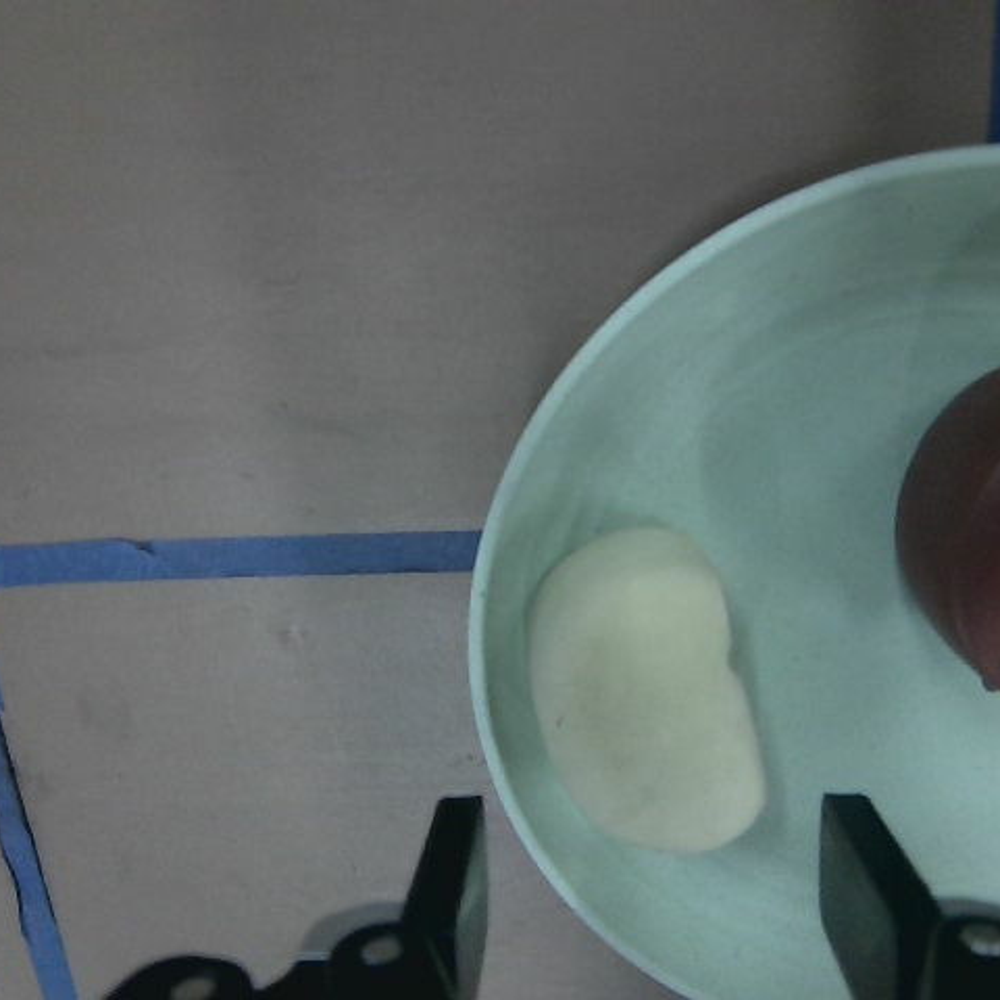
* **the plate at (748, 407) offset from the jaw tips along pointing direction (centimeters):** 5
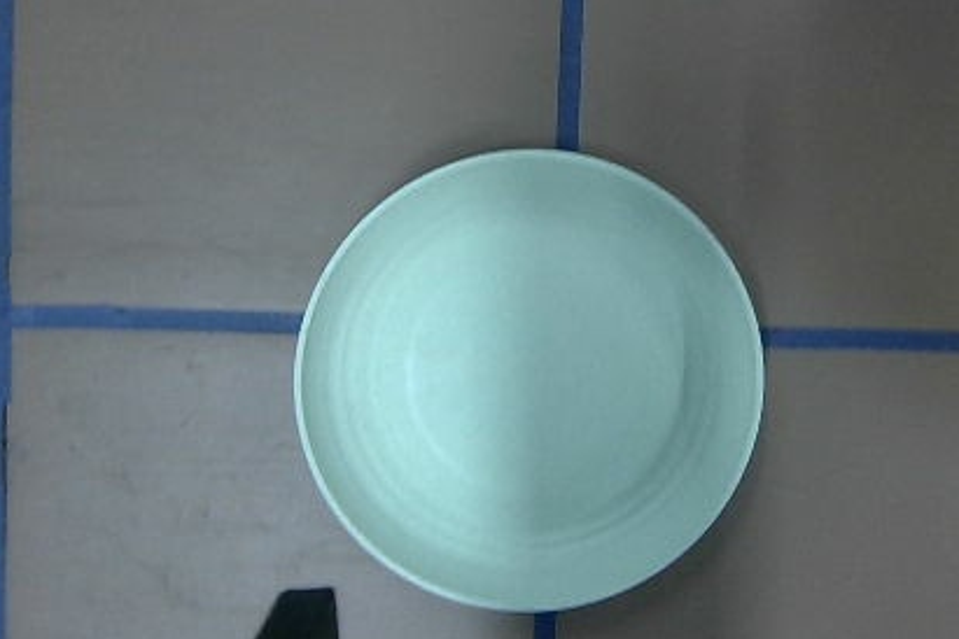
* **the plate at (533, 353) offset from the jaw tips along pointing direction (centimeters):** 32
